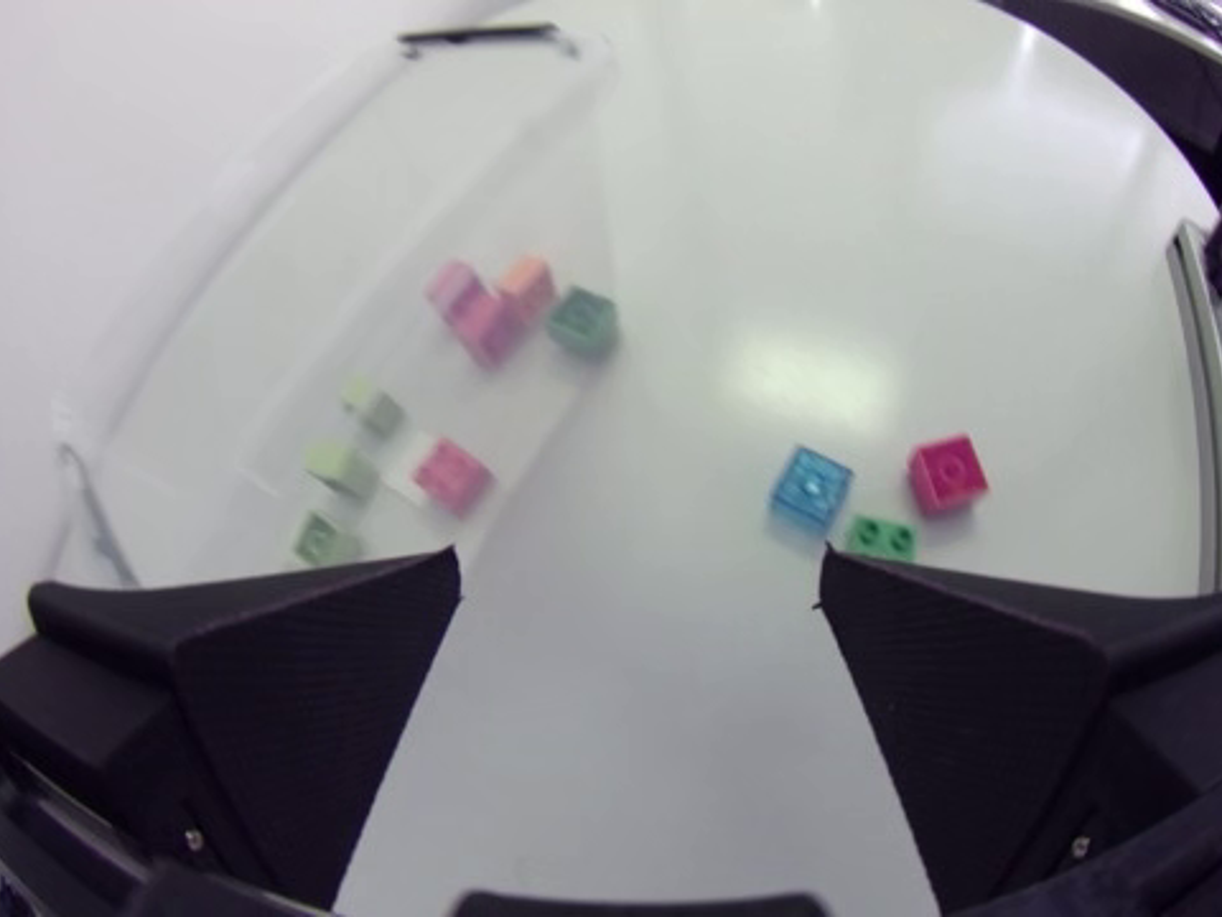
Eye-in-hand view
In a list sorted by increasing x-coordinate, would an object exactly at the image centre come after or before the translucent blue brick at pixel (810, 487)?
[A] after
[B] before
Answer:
[B]
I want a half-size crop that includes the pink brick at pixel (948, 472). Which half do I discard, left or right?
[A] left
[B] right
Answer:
[A]
